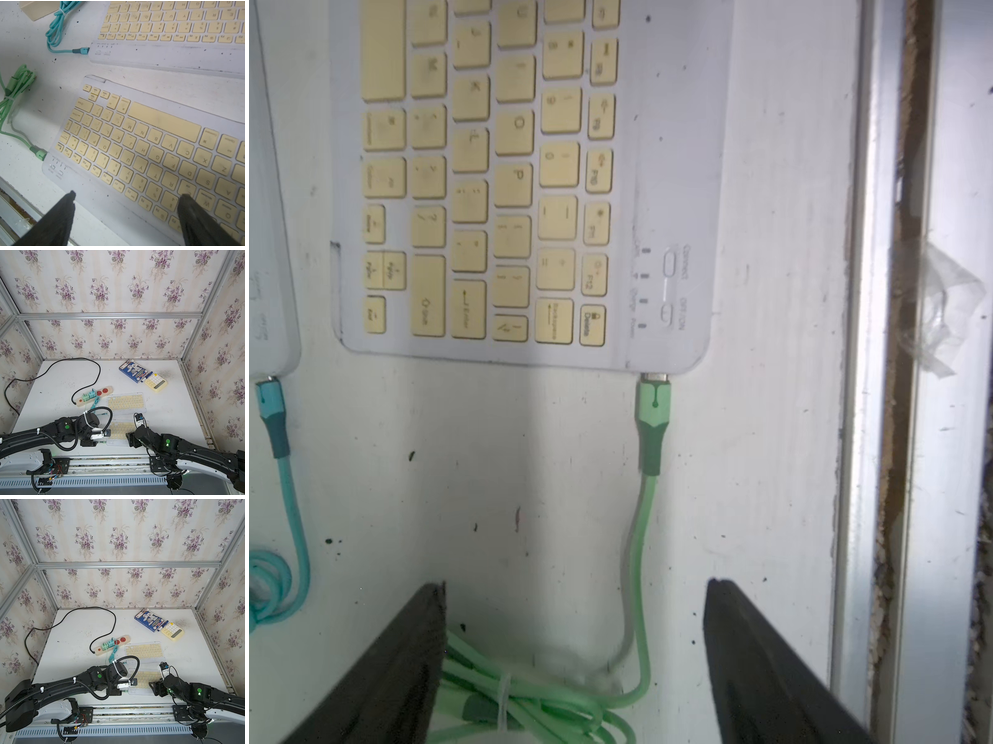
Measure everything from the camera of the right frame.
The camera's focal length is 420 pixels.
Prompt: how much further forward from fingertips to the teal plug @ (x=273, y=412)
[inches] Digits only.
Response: 3.7

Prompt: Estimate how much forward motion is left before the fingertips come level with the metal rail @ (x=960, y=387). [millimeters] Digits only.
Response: 55

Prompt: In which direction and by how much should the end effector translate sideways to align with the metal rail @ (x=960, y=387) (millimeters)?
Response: 122 right

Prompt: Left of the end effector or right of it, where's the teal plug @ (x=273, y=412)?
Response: left

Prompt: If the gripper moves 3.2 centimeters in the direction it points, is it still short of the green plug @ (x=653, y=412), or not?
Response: Yes

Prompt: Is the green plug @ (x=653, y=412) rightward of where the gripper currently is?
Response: Yes

